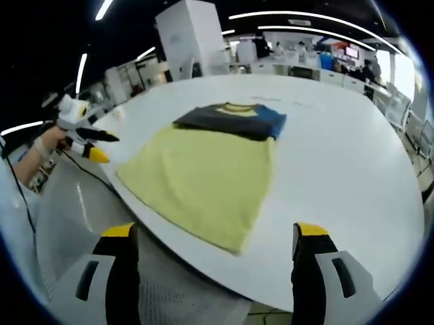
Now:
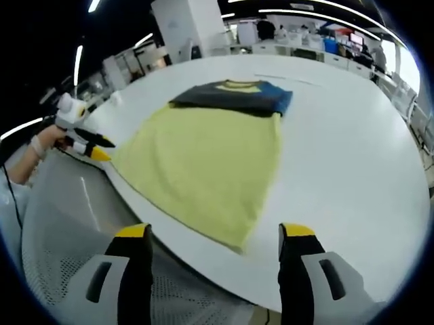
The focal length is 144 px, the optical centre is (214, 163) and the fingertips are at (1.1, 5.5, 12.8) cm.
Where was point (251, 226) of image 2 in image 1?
[247, 234]
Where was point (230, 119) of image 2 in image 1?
[229, 142]
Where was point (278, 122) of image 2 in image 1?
[272, 145]
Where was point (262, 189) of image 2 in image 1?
[257, 204]
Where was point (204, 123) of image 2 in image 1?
[206, 145]
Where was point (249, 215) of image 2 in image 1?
[245, 225]
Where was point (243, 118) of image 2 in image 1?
[241, 142]
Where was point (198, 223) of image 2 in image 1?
[200, 230]
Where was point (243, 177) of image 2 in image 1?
[240, 194]
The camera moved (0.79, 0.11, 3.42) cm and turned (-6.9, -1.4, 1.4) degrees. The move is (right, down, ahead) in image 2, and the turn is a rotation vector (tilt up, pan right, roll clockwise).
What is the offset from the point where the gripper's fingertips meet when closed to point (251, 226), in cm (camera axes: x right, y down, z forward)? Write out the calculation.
Match in image 1: (247, 234)
Lens distortion: too large to triangulate
Depth ~ 14.4 cm
Right of the camera ~ 4.1 cm
Down from the camera ~ 7.0 cm
Offset = (right, down, depth) - fingertips = (4.1, 7.0, 14.4) - (1.1, 5.5, 12.8) = (3.0, 1.5, 1.6) cm
Between the fingers? no
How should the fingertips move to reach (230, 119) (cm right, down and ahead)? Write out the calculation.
Match in image 1: (229, 142)
Lens distortion: small
With the camera's turn undone = (229, 142) rotated by (6.9, 1.4, -1.4) degrees = (232, 123)
Disparity in y = 123 - 119 = 4 px, too small to triangulate
Depth ~ 28.7 cm
Right of the camera ~ 3.2 cm
Down from the camera ~ -9.1 cm
Offset = (right, down, depth) - fingertips = (3.2, -9.1, 28.7) - (1.1, 5.5, 12.8) = (2.1, -14.6, 15.9) cm
Between the fingers? no
